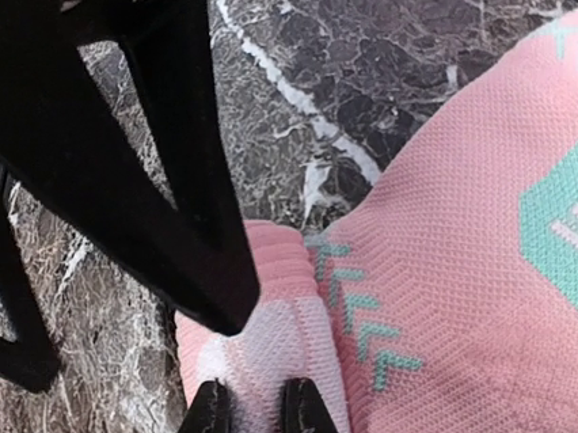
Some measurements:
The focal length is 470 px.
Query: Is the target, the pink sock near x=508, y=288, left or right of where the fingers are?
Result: Right
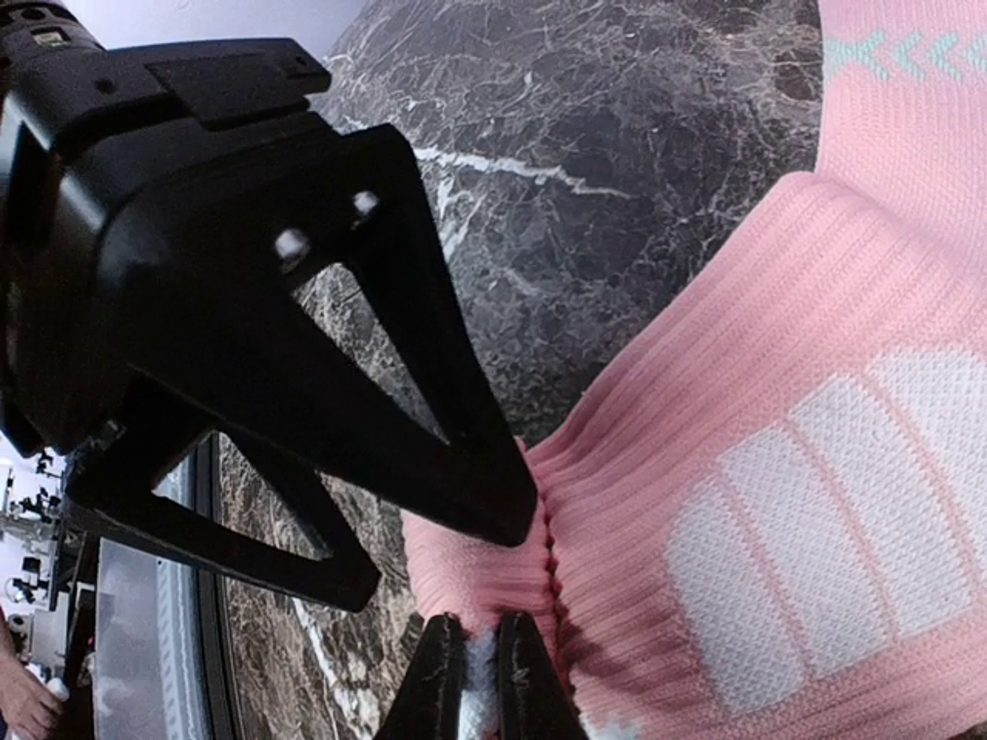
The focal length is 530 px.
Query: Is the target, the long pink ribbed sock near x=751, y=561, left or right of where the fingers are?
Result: Right
